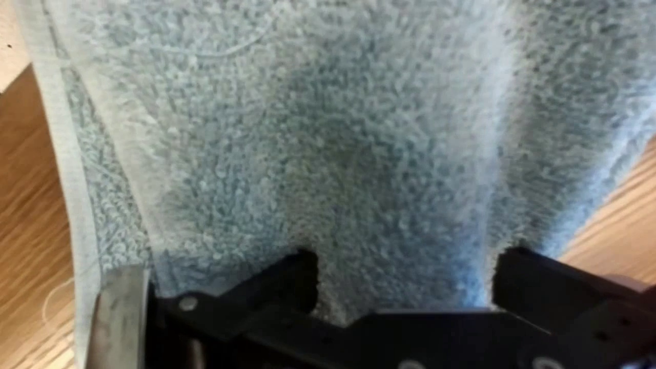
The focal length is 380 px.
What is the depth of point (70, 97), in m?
0.110
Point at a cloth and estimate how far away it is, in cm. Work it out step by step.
Position in the image: (392, 134)
Edges: (62, 181), (617, 181)
Size in the image = 617 - 62 = 555 px
Physical size ≈ 18.1 cm
Depth = focal length * physical size / size in the image = 380 * 18.1 / 555 = 12.4 cm
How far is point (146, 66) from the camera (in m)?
0.107
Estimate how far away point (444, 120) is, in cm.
11.8
